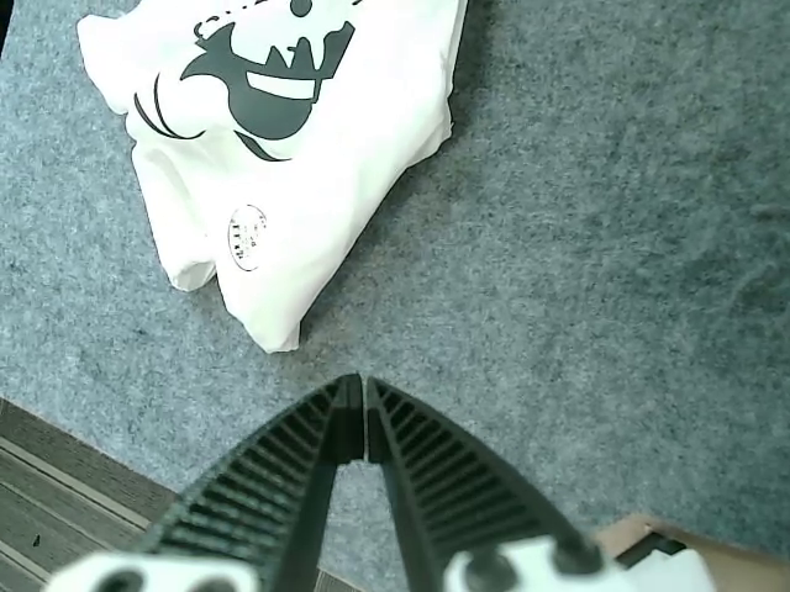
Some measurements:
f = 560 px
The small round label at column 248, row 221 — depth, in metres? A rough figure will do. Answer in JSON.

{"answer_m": 0.22}

